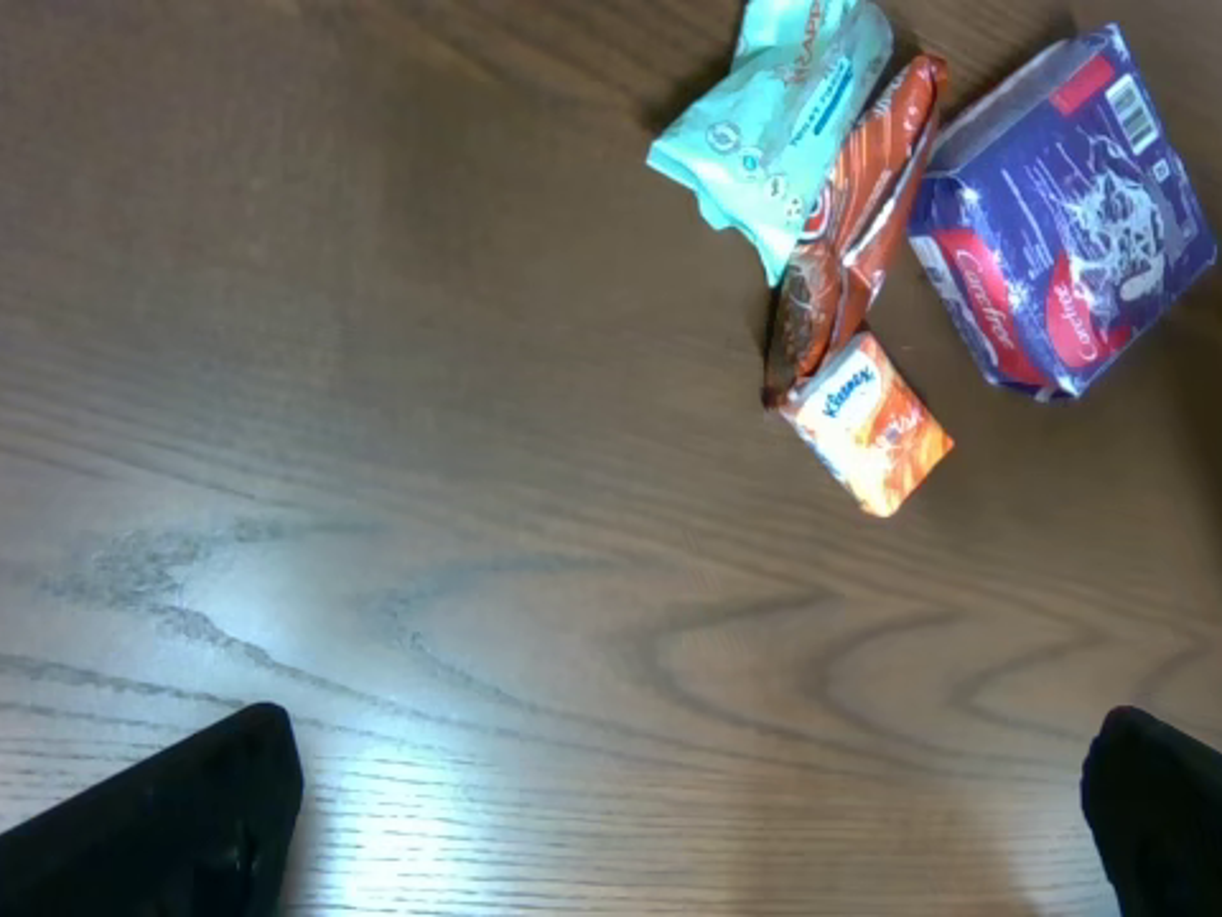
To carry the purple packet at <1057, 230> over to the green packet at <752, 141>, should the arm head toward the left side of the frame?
yes
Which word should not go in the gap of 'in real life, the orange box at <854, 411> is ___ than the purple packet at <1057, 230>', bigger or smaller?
bigger
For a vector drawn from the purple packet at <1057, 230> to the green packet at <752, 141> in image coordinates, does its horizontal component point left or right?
left
